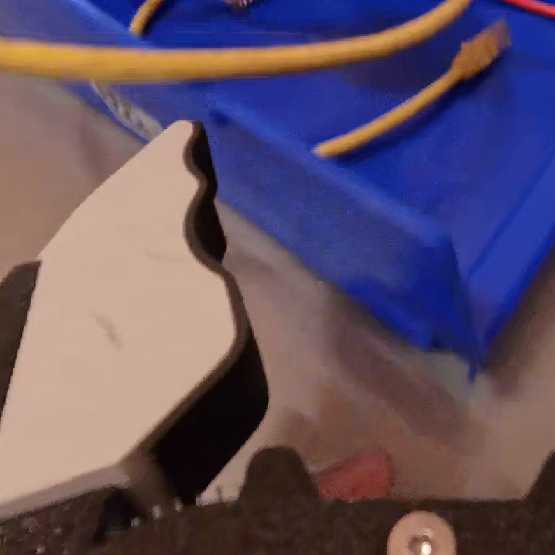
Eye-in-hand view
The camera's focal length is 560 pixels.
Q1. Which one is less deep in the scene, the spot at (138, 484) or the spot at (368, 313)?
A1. The spot at (138, 484) is nearer.

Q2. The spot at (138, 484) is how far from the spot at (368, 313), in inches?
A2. I'd say 5.6 inches.

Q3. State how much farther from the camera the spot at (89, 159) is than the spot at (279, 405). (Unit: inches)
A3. Depth difference is 2.1 inches.

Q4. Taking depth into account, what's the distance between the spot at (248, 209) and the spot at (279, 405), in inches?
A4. approx 2.6 inches

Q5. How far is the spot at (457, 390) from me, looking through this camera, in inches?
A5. Depth: 7.5 inches.

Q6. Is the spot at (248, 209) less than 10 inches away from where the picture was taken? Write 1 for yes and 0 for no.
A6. 1

